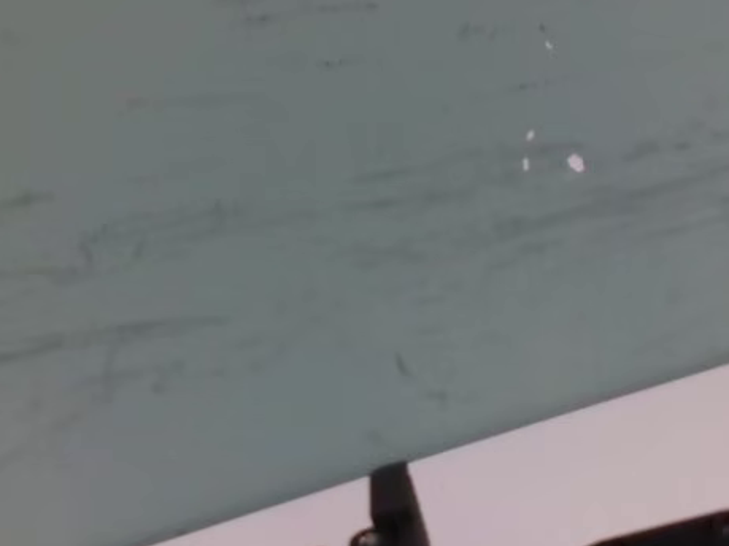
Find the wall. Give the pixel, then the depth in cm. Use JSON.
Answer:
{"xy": [334, 107], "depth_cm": 42.3}

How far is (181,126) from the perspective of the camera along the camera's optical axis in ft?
1.33

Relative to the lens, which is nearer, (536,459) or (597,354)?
(536,459)

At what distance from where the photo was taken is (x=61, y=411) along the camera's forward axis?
1.361ft

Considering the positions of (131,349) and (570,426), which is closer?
(131,349)

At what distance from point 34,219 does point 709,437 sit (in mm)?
308

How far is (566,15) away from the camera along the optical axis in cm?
44.6

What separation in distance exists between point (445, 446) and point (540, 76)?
0.606 feet

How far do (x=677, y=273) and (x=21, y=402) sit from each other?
0.32 meters

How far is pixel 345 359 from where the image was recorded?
1.467 feet

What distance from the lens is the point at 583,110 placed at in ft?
1.50

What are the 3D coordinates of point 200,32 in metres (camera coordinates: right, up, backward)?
(-0.068, 0.101, -0.402)

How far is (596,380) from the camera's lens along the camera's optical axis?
19.21 inches

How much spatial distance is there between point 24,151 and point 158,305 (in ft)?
0.28

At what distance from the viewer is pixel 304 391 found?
44.4 centimetres

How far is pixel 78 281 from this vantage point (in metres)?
0.41

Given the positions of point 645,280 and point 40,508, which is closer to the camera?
point 40,508

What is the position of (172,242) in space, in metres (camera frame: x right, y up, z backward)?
(-0.083, 0.013, -0.414)
